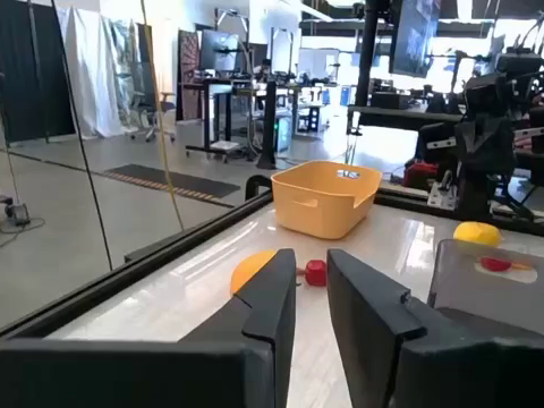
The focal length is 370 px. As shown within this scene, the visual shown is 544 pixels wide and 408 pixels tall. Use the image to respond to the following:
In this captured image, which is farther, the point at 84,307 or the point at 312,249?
the point at 312,249

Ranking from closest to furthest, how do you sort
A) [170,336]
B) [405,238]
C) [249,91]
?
[170,336] < [405,238] < [249,91]

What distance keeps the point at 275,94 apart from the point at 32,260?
3243mm

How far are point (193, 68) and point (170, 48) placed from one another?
49.3cm

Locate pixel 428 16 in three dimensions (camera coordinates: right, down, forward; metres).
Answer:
(0.620, -0.739, 1.432)

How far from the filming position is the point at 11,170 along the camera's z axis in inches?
151.07

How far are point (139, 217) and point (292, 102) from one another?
2.72 meters

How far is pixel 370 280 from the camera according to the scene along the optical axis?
0.08 metres

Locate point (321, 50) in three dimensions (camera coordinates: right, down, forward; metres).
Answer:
(0.631, -1.953, 4.672)

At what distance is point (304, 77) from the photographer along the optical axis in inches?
186.61

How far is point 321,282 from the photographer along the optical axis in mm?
438

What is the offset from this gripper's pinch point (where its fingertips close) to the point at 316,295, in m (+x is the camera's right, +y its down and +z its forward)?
(0.039, 0.085, 0.311)

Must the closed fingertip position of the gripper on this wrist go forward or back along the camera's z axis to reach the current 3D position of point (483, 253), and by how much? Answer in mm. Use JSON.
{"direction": "forward", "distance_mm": 268}

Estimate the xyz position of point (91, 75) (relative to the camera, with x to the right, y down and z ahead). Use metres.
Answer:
(-2.486, -1.771, 5.099)

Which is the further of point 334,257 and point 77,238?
point 77,238

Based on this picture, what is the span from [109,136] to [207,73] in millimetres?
1958

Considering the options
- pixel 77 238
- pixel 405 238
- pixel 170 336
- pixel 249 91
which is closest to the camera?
pixel 170 336

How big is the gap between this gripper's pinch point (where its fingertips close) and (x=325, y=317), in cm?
29.1

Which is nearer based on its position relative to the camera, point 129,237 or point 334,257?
point 334,257

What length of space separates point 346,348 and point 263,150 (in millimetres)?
4730

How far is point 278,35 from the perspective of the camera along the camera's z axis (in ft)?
14.95

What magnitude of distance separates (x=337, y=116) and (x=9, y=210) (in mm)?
3969

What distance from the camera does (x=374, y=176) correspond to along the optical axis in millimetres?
685

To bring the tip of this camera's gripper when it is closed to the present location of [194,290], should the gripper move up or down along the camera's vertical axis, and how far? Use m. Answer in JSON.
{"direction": "down", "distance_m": 0.079}

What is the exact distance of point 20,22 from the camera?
433.1 cm

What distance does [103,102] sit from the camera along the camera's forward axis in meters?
5.30

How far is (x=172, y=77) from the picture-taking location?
5107 millimetres
